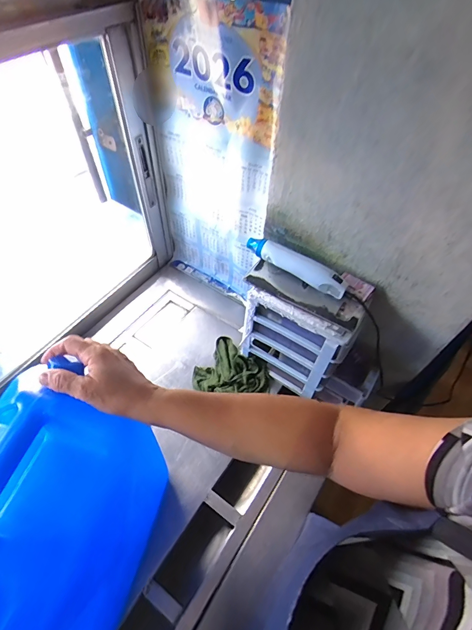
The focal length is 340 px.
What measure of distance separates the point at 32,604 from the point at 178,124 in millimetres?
832

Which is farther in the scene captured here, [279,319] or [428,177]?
[279,319]

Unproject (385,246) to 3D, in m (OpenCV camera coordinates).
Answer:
(0.279, -0.128, 0.637)

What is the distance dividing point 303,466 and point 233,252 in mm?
687

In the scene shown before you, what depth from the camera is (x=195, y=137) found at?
763 mm

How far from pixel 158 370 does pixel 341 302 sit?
0.47 metres

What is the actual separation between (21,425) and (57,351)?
0.297 ft

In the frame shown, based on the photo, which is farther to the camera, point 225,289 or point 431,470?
point 225,289

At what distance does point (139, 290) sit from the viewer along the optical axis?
3.810 feet

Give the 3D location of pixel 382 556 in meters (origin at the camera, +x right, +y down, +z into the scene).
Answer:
(0.107, 0.176, 0.249)

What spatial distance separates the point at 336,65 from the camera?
1.592 ft

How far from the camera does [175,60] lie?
67.0cm

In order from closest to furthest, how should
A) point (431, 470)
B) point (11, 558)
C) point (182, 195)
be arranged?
point (431, 470) < point (11, 558) < point (182, 195)

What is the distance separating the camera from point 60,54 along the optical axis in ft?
3.24

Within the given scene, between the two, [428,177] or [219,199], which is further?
[219,199]

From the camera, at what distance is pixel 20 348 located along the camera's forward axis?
119.1cm

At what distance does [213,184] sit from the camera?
0.81 m

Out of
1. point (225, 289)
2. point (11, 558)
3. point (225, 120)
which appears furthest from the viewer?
point (225, 289)

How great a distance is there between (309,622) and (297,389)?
595 millimetres

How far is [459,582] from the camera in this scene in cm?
19.8

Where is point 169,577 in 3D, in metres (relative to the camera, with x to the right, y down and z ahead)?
(-0.120, 0.475, 0.620)

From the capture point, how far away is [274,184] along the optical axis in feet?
2.21

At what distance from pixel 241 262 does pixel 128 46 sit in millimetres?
524
